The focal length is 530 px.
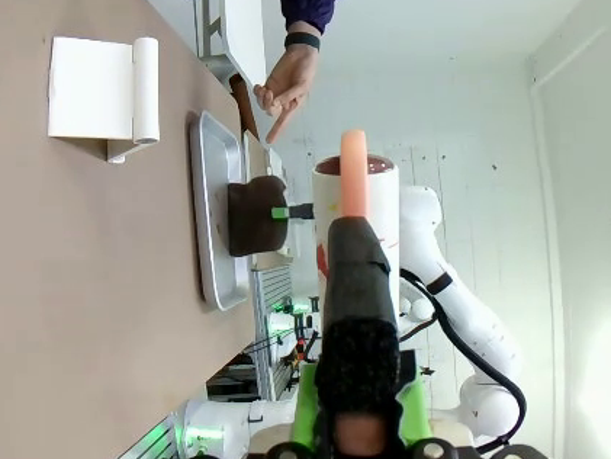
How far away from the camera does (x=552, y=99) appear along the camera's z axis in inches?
135.17

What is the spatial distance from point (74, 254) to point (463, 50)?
3681 millimetres

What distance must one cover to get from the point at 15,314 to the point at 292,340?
199.7 centimetres

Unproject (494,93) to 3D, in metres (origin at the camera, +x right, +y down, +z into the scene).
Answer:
(1.454, -1.046, 3.803)

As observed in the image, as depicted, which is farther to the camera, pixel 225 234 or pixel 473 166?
pixel 473 166

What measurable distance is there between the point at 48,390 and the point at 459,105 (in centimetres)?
386.7

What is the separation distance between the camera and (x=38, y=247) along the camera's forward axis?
0.425 metres

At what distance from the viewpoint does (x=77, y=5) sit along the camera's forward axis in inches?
19.82

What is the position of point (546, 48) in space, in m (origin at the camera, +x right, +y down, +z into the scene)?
(1.742, -1.308, 3.394)

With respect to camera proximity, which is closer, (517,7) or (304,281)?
(517,7)

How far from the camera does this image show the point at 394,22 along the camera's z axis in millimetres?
3309

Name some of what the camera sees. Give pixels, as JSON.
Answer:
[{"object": "black handle", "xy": [357, 301]}]

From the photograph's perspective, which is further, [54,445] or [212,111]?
[212,111]

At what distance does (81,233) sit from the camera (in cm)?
50.6

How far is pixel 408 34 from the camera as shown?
3466 millimetres

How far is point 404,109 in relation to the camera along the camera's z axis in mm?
3921

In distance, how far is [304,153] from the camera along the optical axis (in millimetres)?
4053

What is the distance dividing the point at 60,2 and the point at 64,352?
1.140ft
